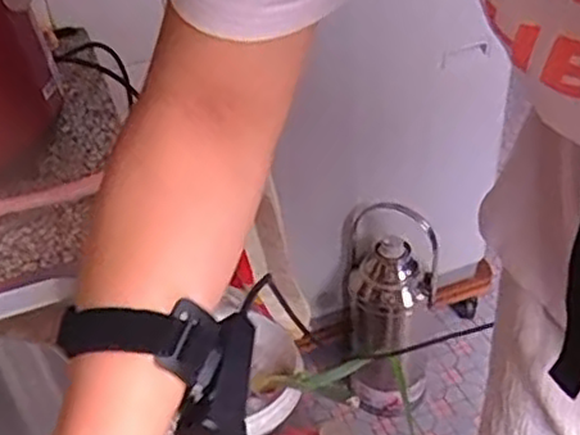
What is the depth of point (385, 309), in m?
1.246
